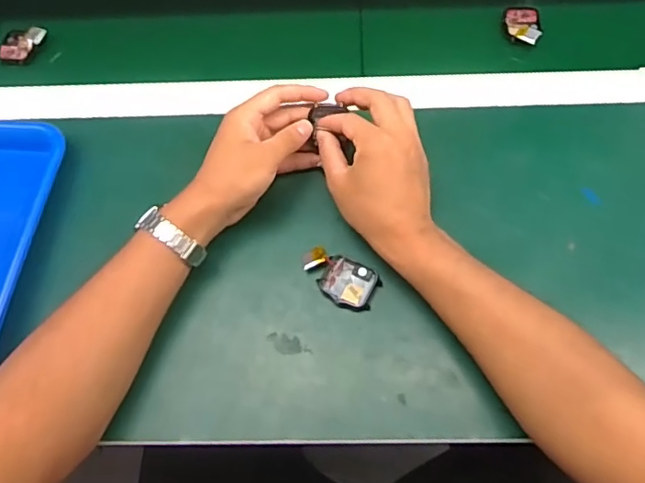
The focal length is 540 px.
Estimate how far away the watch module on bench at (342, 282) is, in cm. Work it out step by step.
Opposite edges: (303, 265), (373, 294)
Real span ≈ 6.3 cm
Span in pixels = √((373 − 303)² + (294 − 265)²) = 76 px
Depth = focal length × real span / span in pixels = 540 × 6.3 / 76 = 44.8 cm
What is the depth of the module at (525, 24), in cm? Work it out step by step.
Opposite edges: (503, 25), (540, 25)
Real span ≈ 3.9 cm
Span in pixels = 540 − 503 = 37 px
Depth = focal length × real span / span in pixels = 540 × 3.9 / 37 = 56.9 cm
